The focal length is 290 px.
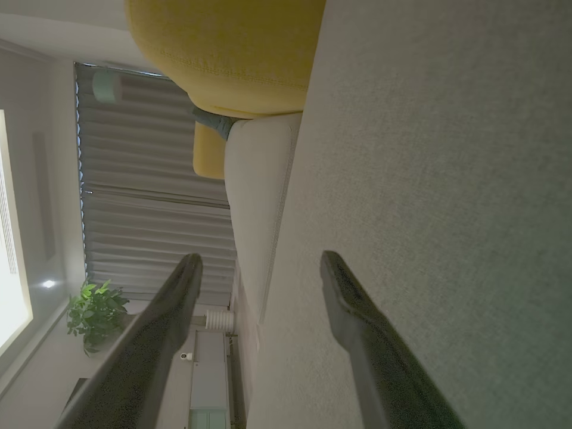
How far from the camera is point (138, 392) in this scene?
0.179 feet

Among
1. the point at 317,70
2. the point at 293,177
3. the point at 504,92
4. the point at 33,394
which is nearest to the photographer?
the point at 504,92

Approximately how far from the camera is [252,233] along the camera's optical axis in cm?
79.1

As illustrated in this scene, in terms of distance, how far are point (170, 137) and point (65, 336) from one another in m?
2.76

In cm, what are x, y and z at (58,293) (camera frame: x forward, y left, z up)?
(365.0, 313.0, -107.9)

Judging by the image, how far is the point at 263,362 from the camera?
460mm

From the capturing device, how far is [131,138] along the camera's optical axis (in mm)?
3492

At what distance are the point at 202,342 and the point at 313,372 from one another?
319.6cm

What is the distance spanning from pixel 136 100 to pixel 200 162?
133.8 cm

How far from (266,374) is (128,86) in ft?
12.56

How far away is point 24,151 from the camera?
2.80 m

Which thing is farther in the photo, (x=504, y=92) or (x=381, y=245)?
(x=381, y=245)

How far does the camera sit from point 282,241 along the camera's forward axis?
42.1 cm

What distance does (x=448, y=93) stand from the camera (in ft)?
0.53

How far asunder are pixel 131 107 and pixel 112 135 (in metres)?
0.41

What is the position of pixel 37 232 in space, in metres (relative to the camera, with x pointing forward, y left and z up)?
(3.132, 2.910, -0.194)

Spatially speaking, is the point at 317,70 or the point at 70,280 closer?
the point at 317,70

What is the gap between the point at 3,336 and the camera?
2.67 m

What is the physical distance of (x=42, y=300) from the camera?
325.5 cm

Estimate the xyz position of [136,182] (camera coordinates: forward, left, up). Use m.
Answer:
(3.641, 1.923, 0.421)

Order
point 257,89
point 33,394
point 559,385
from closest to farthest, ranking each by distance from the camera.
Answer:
point 559,385, point 257,89, point 33,394

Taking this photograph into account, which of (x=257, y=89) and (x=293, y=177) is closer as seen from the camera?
(x=293, y=177)

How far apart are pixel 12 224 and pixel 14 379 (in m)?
1.59
